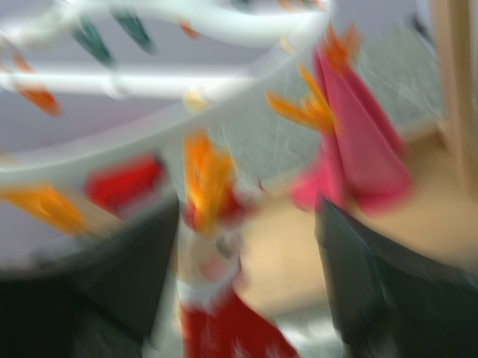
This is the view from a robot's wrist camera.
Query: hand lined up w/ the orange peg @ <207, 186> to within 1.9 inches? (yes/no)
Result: Yes.
